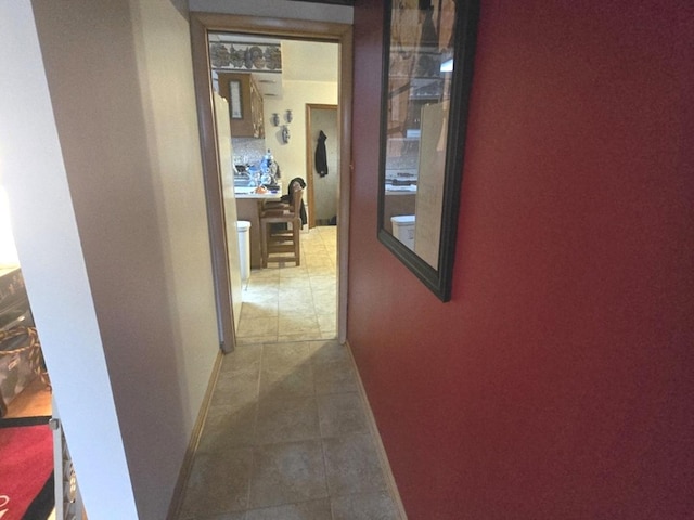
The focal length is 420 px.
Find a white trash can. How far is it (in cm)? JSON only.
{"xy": [244, 248], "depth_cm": 427.4}
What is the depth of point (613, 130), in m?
1.170
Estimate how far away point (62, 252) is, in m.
1.519
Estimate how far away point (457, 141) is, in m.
1.525
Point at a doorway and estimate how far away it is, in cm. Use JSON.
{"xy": [210, 143], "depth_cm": 276.2}
